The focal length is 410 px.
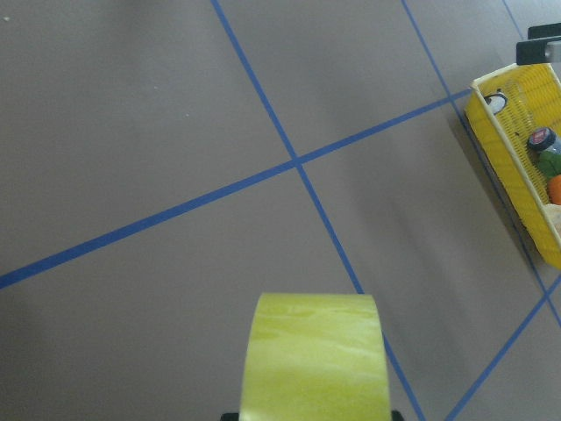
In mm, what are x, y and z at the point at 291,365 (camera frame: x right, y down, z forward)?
(4, 49, 131)

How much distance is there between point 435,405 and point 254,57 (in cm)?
51.9

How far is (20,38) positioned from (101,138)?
12.1 cm

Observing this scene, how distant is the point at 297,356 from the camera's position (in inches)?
5.23

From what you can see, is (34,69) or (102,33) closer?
(34,69)

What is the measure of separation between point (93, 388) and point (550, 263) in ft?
2.518

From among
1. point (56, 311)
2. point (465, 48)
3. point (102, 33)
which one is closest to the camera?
point (56, 311)

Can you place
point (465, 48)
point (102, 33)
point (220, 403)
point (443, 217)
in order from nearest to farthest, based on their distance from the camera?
point (220, 403)
point (102, 33)
point (443, 217)
point (465, 48)

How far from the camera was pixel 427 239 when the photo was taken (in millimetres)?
615

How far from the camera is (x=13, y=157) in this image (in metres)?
0.366

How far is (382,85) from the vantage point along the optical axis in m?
0.653

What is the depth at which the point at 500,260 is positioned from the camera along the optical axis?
2.274 feet

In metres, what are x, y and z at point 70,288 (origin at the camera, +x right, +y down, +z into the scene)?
(-0.187, 0.068, 0.363)

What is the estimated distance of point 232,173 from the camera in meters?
0.474

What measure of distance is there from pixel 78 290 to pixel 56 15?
0.927 ft

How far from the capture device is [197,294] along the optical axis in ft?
1.372

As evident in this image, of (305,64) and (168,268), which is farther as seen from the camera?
(305,64)

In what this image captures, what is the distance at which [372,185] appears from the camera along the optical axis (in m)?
0.585

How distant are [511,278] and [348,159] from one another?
375mm

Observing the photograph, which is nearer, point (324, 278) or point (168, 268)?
point (168, 268)

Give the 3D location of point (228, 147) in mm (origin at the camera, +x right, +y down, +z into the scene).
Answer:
(-62, -76, 480)

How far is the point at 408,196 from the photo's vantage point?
61.7 centimetres

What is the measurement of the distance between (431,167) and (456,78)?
225 millimetres
